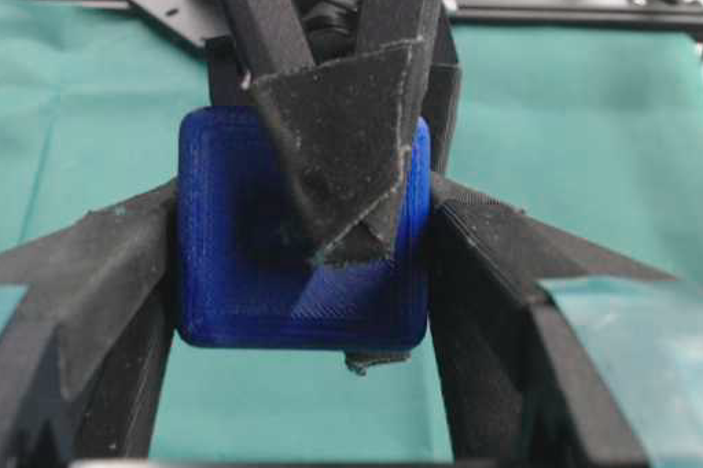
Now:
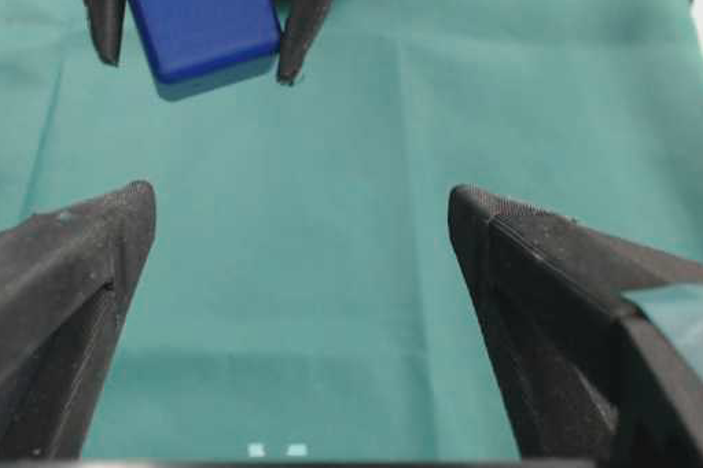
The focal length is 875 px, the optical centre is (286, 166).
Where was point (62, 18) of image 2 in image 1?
[53, 81]
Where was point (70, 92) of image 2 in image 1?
[58, 161]
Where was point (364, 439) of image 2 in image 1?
out of view
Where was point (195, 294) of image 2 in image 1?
[185, 384]
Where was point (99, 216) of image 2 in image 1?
on the gripper
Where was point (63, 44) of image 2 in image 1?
[52, 109]
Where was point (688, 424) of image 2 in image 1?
on the gripper
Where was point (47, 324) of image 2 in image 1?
on the gripper
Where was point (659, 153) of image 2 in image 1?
[673, 228]
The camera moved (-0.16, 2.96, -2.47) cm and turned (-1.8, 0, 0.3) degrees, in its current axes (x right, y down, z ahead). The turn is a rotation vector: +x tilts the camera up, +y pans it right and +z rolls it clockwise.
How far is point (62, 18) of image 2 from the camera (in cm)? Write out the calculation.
Same point in image 1: (53, 81)
Lens distortion: small
Corrected for the turn = (53, 81) rotated by (1.8, 0, -0.3) degrees = (52, 54)
Disparity in y = 54 - 18 = 36 px
Pixels from centre = 54 - 166 = -112 px
Depth = (focal length * move down - pixels from centre * move ahead) / disparity = (875 * 2.96 - (-112) * (-2.47)) / 36 = (2590 - 276.64) / 36 = 2313.36 / 36 = 64.3 cm
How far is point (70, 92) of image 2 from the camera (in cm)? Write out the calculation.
Same point in image 1: (58, 161)
Lens distortion: small
Corrected for the turn = (58, 161) rotated by (1.8, 0, -0.3) degrees = (58, 135)
Disparity in y = 135 - 92 = 43 px
Pixels from centre = 135 - 166 = -31 px
Depth = (focal length * move down - pixels from centre * move ahead) / disparity = (875 * 2.96 - (-31) * (-2.47)) / 43 = (2590 - 76.57) / 43 = 2513.43 / 43 = 58.5 cm
